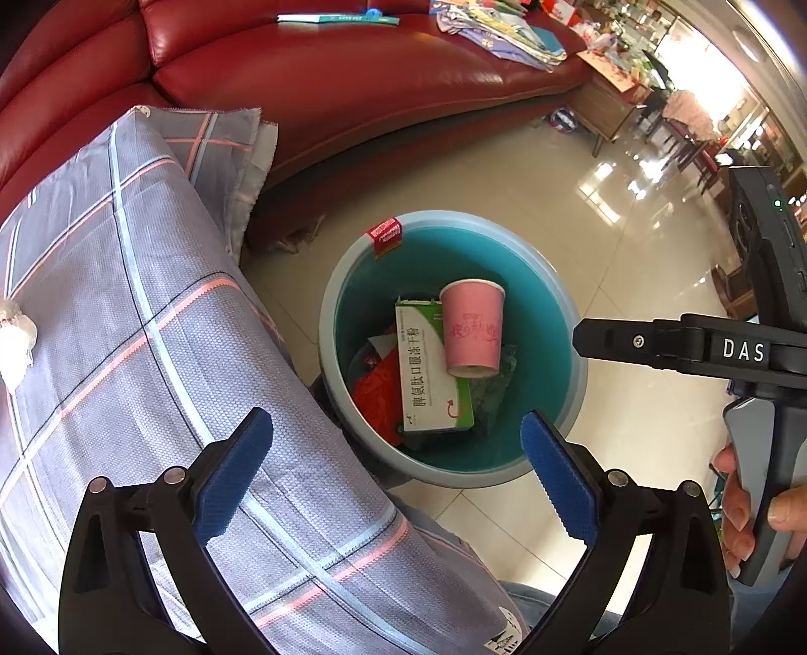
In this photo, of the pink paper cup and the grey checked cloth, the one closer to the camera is the grey checked cloth.
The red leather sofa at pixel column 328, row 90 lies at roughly 37 cm from the camera.
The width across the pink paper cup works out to 6 cm.
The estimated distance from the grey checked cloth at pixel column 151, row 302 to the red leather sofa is 42 cm.
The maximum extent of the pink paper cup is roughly 10 cm.
